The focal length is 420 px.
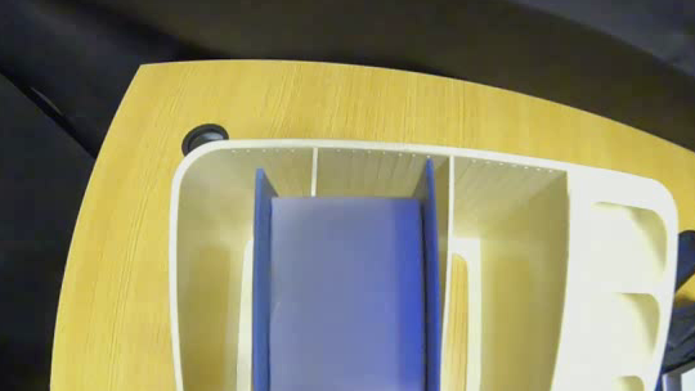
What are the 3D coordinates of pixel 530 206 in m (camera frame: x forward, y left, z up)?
(0.297, -0.141, -0.003)

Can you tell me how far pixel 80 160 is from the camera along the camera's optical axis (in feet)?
2.478

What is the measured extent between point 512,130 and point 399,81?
0.515 feet

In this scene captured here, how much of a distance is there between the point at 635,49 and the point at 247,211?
454 millimetres

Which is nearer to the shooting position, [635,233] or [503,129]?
[635,233]

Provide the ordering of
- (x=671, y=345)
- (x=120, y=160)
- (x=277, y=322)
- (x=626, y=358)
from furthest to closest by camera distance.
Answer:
1. (x=120, y=160)
2. (x=671, y=345)
3. (x=626, y=358)
4. (x=277, y=322)

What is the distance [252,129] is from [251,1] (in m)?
0.179

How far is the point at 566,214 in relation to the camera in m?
0.242

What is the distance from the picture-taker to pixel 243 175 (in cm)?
26.6

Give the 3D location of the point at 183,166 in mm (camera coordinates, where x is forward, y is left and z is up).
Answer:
(240, 100, 25)

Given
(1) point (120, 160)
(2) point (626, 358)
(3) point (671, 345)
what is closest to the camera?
(2) point (626, 358)

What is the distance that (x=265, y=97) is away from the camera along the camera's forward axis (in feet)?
1.632

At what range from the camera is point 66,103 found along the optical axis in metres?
0.633

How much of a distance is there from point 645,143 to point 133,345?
2.417ft

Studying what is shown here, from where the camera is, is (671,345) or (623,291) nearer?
(623,291)

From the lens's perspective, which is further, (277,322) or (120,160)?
(120,160)

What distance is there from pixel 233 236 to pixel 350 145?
0.511 ft

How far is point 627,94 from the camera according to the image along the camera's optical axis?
43.4 centimetres

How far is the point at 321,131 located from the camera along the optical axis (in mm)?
475

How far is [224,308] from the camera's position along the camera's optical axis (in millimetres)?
317

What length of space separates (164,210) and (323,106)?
9.09 inches

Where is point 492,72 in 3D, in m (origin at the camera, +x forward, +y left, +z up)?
(0.482, -0.179, 0.188)

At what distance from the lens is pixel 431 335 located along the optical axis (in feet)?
0.287
